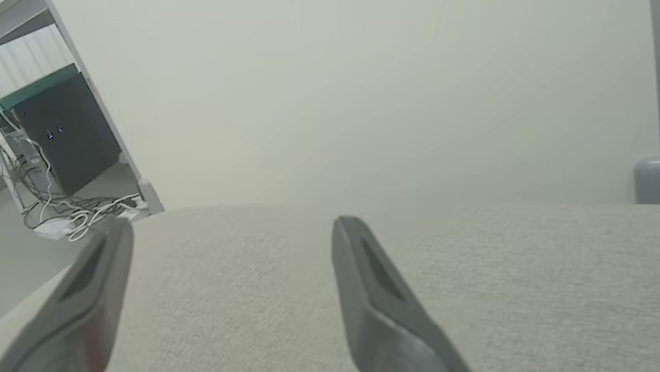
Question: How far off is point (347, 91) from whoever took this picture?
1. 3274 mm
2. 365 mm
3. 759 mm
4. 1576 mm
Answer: 3.

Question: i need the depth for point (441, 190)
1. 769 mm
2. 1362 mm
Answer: 1.

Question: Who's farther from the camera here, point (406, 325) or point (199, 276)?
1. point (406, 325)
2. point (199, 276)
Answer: 2.

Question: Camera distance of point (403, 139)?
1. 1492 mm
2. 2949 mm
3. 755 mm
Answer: 3.

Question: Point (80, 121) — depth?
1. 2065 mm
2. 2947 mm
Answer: 1.

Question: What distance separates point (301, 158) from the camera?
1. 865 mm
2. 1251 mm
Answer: 1.

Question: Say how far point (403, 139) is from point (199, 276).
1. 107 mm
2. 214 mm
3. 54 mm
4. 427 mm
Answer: 4.

